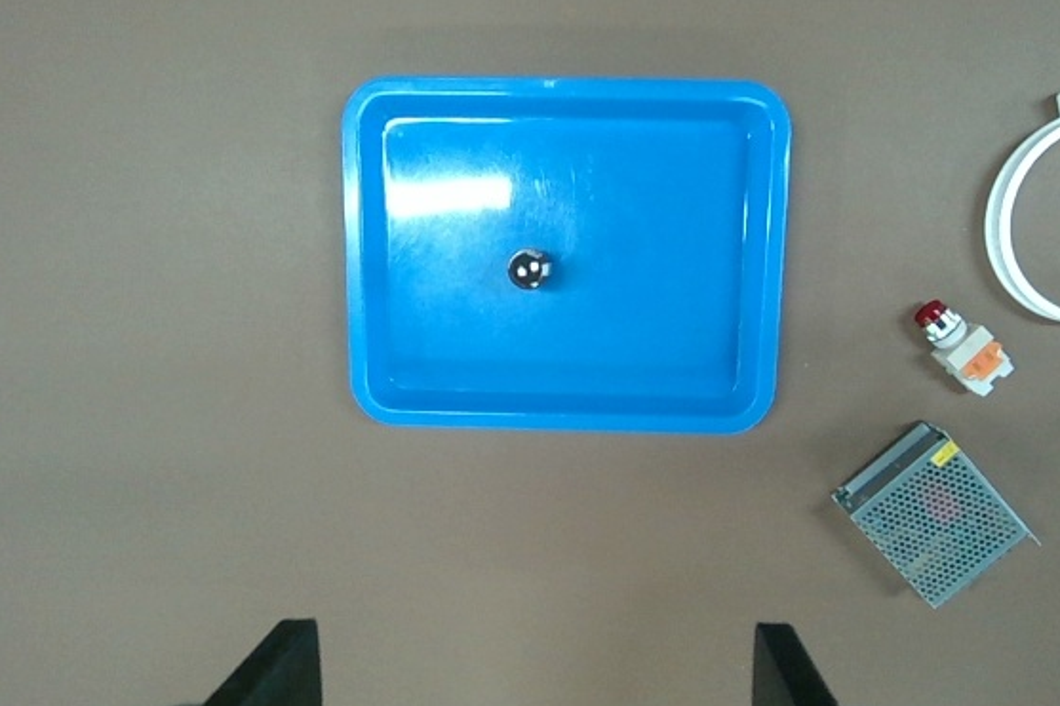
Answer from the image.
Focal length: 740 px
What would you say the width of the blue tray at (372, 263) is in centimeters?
33.5

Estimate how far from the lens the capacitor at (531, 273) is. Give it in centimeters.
54.2

